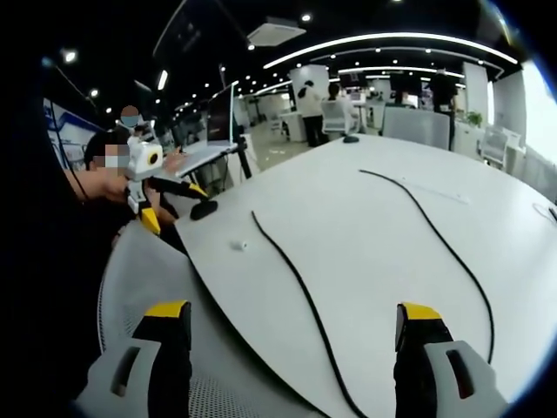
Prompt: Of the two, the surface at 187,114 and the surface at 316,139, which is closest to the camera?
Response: The surface at 316,139.

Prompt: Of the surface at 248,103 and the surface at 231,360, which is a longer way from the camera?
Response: Farther: the surface at 248,103

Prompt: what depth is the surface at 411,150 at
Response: Depth: 0.7 m.

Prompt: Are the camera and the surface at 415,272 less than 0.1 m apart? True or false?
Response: False.

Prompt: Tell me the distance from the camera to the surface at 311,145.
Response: The depth is 3.7 m.

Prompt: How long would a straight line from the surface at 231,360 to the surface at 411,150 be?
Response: I'd say 1.0 m.

